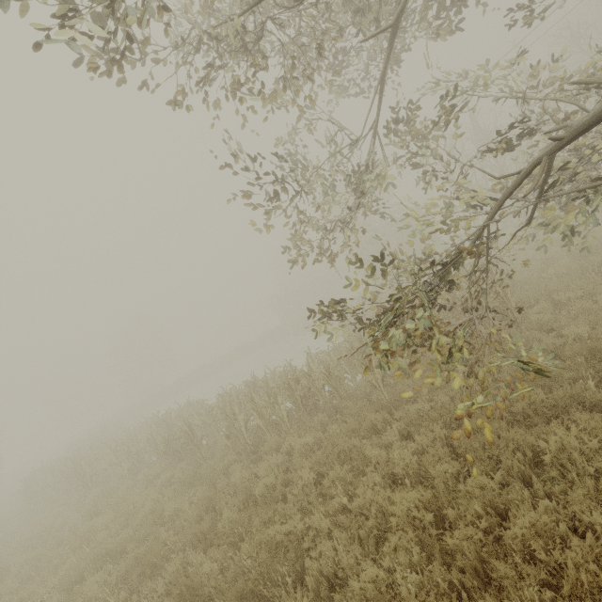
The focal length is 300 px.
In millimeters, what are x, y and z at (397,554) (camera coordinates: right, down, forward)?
(1203, 3163, 3756)

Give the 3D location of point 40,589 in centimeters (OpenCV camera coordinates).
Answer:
(-620, 687, 718)

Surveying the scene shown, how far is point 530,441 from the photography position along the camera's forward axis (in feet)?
13.9

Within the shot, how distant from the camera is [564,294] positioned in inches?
330

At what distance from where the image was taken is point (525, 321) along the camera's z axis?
26.7 feet

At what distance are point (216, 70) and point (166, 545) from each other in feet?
31.9

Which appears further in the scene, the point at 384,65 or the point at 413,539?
the point at 384,65

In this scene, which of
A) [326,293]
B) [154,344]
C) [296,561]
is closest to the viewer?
[296,561]

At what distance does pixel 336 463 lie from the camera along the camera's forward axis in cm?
636

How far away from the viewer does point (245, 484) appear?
23.4 feet

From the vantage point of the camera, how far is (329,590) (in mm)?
4059

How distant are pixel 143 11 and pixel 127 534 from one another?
10.7 m

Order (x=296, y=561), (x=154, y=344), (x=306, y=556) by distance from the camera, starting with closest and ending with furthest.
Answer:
(x=296, y=561) < (x=306, y=556) < (x=154, y=344)

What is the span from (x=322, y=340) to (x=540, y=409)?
21.2 m

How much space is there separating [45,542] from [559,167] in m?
17.9

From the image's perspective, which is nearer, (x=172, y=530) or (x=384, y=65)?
(x=384, y=65)

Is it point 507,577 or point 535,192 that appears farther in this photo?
point 535,192

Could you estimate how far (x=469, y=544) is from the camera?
135 inches

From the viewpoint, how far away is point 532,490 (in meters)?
3.92

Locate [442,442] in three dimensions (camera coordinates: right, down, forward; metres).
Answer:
(2.61, 2.61, 5.56)
